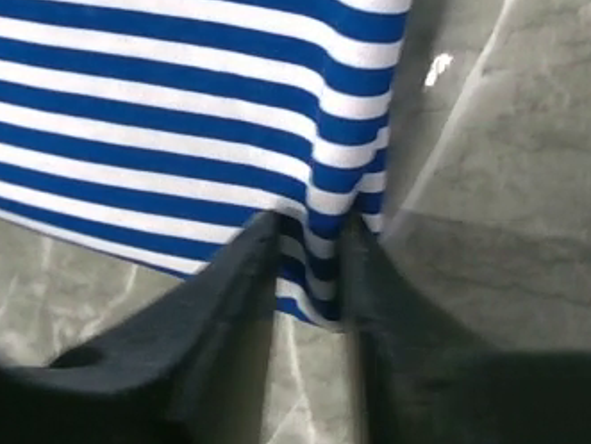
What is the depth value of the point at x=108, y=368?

74 mm

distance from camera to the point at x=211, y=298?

99 mm

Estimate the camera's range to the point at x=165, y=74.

151 mm

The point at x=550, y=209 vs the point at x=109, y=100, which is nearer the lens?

The point at x=550, y=209

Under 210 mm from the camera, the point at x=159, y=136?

Yes

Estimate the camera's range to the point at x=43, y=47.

163 mm

